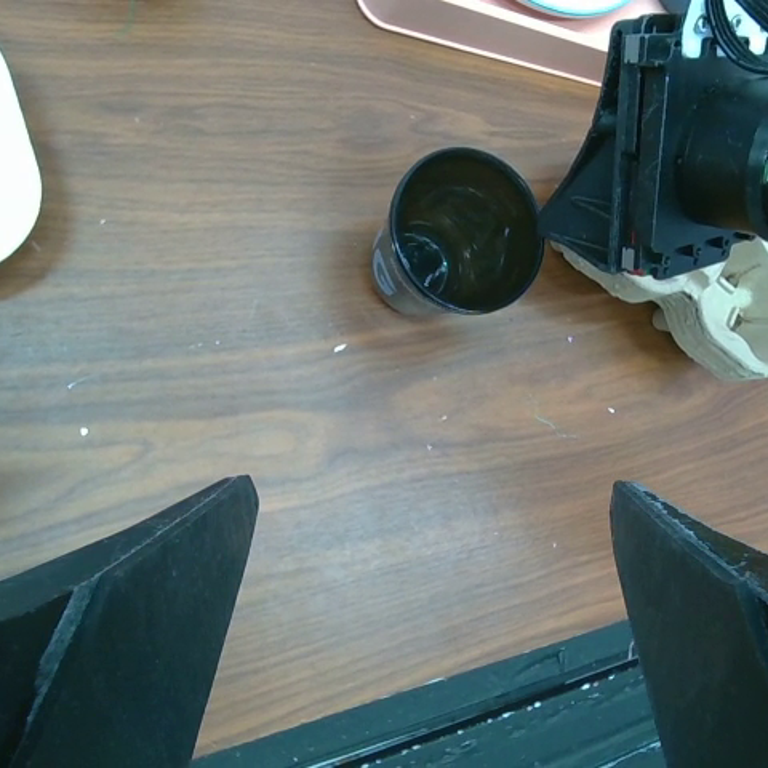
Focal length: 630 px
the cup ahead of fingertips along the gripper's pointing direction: 10 inches.
